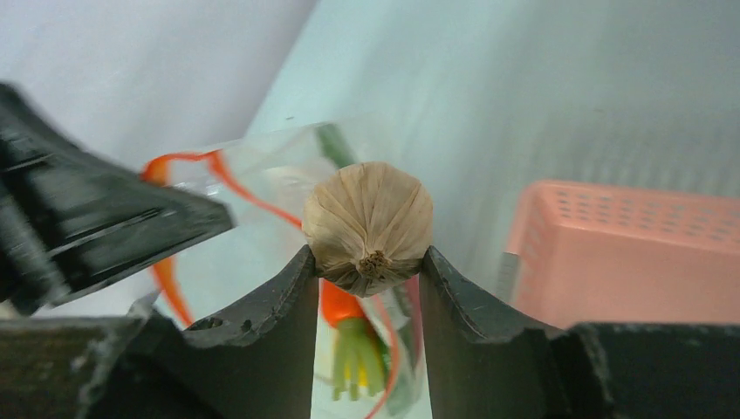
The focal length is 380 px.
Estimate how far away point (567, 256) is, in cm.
34.5
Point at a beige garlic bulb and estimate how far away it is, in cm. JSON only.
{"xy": [368, 205], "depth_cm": 12.4}
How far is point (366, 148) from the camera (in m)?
0.514
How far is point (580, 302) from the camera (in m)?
0.327
